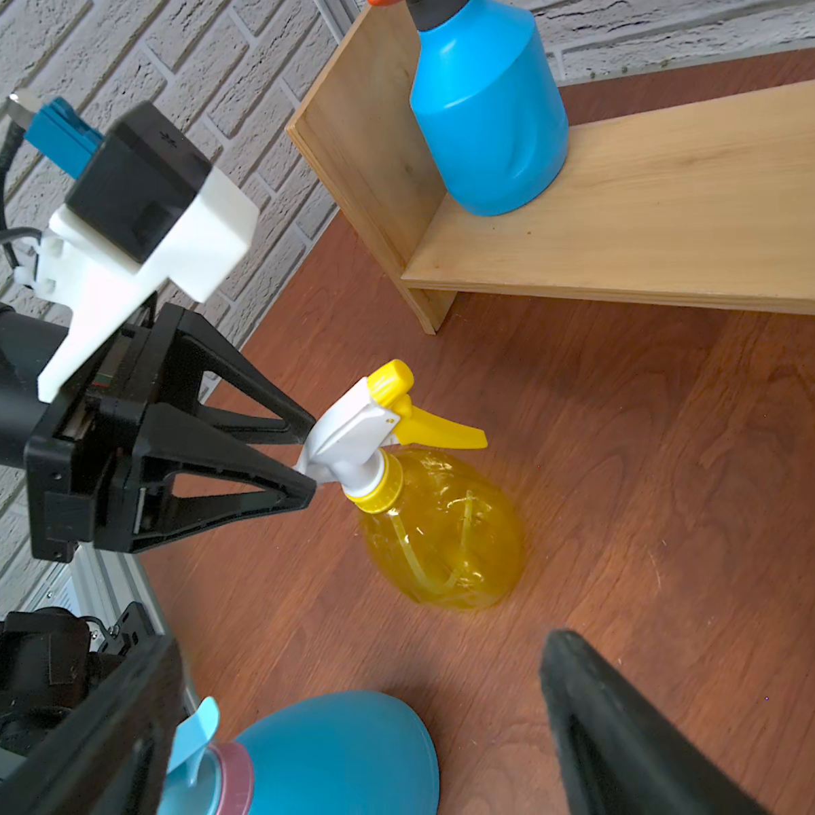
> A horizontal line sweeps up the photo from the bottom edge. Which of the blue pump sprayer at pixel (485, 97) or the yellow trigger bottle at pixel (440, 524) does it touch first?
the yellow trigger bottle
> Which sideways error, right or left from the camera's view, does the gripper have when the blue pump sprayer is the reference?
left
